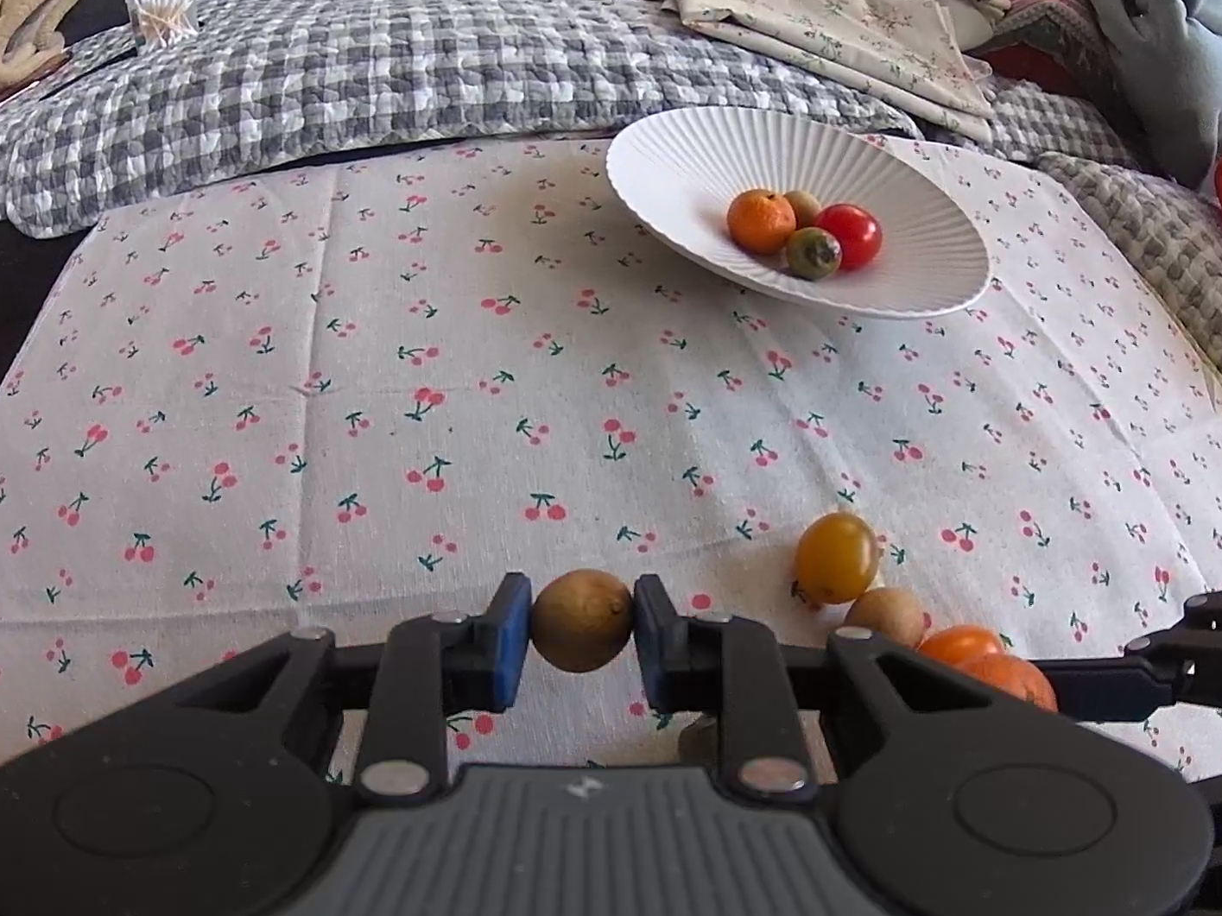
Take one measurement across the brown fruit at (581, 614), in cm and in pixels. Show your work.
Actual span ≈ 2.3 cm
Edges: (581, 570), (581, 672)
Apparent span = 672 - 570 = 102 px
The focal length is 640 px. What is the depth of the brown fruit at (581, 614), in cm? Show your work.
Depth = focal length * actual span / apparent span = 640 * 2.3 / 102 = 14.4 cm
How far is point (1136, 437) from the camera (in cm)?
26.5
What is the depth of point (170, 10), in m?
0.414
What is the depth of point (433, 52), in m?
0.387
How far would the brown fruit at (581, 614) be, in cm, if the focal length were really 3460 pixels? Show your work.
Depth = focal length * actual span / apparent span = 3460 * 2.3 / 102 = 78.0 cm
